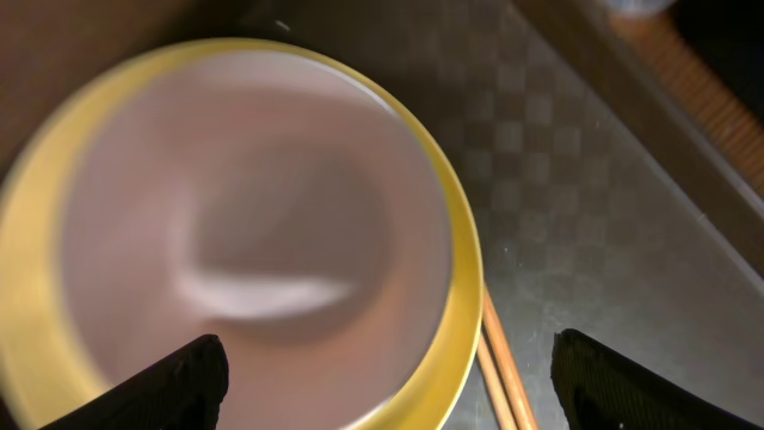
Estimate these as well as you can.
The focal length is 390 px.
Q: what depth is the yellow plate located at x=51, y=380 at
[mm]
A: Approx. 148 millimetres
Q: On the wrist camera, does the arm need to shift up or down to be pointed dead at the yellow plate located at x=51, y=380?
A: Down
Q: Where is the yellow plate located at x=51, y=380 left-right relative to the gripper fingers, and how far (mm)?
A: 128 millimetres to the left
